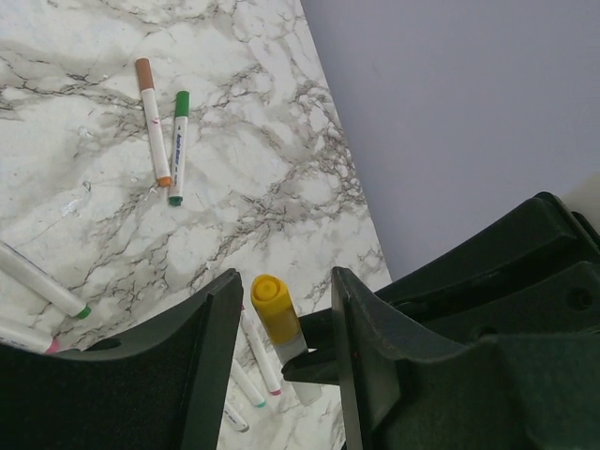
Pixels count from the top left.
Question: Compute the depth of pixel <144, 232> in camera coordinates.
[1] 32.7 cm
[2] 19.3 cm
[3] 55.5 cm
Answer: 1

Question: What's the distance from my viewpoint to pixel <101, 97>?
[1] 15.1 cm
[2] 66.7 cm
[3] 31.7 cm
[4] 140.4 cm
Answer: 3

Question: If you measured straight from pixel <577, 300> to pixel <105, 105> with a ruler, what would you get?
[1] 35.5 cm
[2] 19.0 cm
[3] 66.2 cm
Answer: 1

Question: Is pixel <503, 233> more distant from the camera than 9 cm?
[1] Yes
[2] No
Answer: 1

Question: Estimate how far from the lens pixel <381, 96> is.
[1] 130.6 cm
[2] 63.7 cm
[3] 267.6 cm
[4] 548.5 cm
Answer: 2

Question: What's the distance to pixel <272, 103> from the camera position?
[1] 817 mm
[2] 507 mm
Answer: 2

